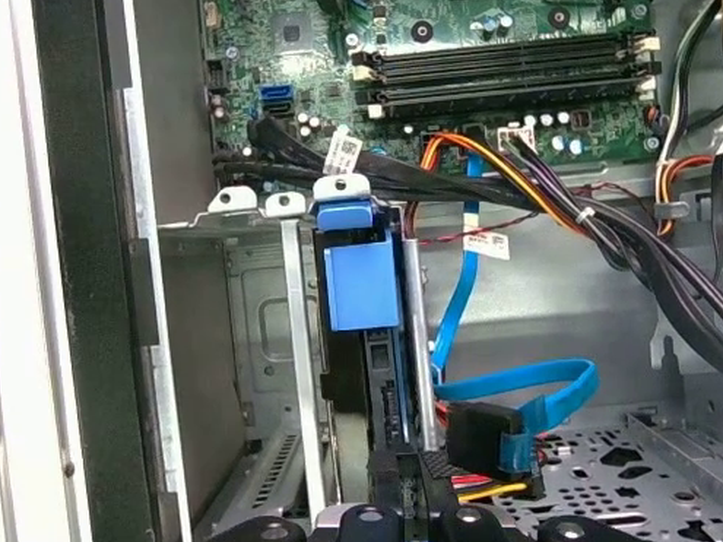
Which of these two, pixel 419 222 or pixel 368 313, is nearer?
pixel 368 313

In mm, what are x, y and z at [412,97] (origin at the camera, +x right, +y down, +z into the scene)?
(27, -93, 306)

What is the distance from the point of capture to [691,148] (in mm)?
318

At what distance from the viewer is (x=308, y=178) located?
265 millimetres

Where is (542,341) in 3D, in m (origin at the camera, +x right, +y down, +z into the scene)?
(0.106, 0.041, 0.339)

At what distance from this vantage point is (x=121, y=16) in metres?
0.170

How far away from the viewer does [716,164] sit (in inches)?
9.89

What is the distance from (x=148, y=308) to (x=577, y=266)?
250 millimetres

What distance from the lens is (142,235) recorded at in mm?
173

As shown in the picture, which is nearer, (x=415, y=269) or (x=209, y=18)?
(x=415, y=269)

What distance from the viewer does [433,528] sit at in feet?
0.400

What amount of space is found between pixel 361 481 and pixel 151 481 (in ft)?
0.212

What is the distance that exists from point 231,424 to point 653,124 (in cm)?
27.5

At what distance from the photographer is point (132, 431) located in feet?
0.557

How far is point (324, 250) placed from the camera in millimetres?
180

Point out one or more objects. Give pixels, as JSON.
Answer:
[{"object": "flat blue cable", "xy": [536, 396]}]

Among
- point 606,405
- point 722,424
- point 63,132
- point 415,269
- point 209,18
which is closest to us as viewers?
point 63,132

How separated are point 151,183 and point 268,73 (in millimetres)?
168
